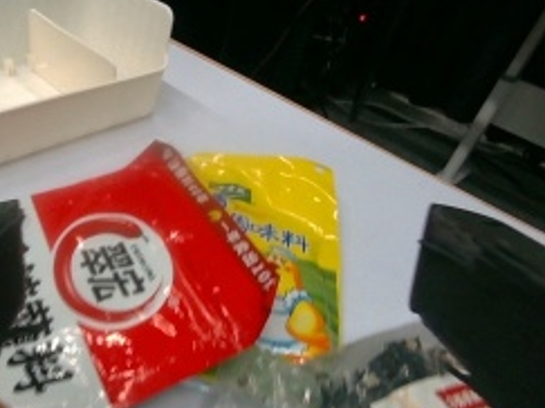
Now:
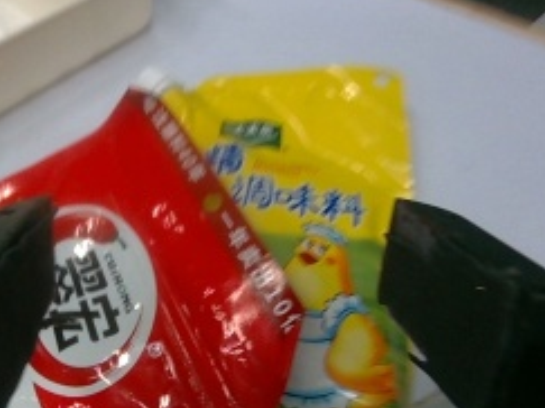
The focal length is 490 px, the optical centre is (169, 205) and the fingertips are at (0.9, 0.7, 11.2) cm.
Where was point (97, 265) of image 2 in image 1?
[125, 251]
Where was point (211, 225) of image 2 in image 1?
[214, 230]
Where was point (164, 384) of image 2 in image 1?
[179, 324]
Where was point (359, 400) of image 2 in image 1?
[308, 350]
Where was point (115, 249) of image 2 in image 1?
[139, 242]
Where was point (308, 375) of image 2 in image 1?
[275, 331]
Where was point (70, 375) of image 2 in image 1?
[107, 317]
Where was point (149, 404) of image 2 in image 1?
[167, 337]
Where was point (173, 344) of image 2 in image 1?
[185, 301]
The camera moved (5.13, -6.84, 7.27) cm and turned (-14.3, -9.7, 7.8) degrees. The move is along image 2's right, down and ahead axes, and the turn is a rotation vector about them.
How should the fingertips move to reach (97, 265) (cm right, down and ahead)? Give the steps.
Same point in image 1: (125, 251)
Lens distortion: small
Corrected for the turn = (125, 251) rotated by (14.3, 9.7, -7.8) degrees = (207, 128)
Shift in y = 128 - 265 = -137 px
Pixels from centre = 128 - 205 = -77 px
Depth = (focal length * move down - pixels from centre * move ahead) / shift = (490 * (-6.84) - (-77) * 7.27) / (-137) = (-3351.6 - (-559.79)) / (-137) = -2791.81 / (-137) = 20.4 cm
Right of the camera = (x - centre x) * depth / focal length = (97 - 169) * 20.4 / 490 = -3.0 cm
Down from the camera = (y - centre y) * depth / focal length = (265 - 205) * 20.4 / 490 = 2.5 cm
Offset = (right, down, depth) - fingertips = (-3.0, 2.5, 20.4) - (0.9, 0.7, 11.2) = (-3.9, 1.8, 9.2) cm
Between the fingers? no
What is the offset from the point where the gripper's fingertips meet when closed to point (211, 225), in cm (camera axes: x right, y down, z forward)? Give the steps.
Same point in image 1: (214, 230)
Lens distortion: small
Corrected for the turn = (214, 230) rotated by (14.3, 9.7, -7.8) degrees = (296, 93)
Shift in y = 93 - 225 = -132 px
Pixels from centre = 93 - 205 = -112 px
Depth = (focal length * move down - pixels from centre * move ahead) / shift = (490 * (-6.84) - (-112) * 7.27) / (-132) = (-3351.6 - (-814.24)) / (-132) = -2537.36 / (-132) = 19.2 cm
Right of the camera = (x - centre x) * depth / focal length = (211 - 169) * 19.2 / 490 = 1.6 cm
Down from the camera = (y - centre y) * depth / focal length = (225 - 205) * 19.2 / 490 = 0.8 cm
Offset = (right, down, depth) - fingertips = (1.6, 0.8, 19.2) - (0.9, 0.7, 11.2) = (0.7, 0.1, 8.0) cm
Between the fingers? no
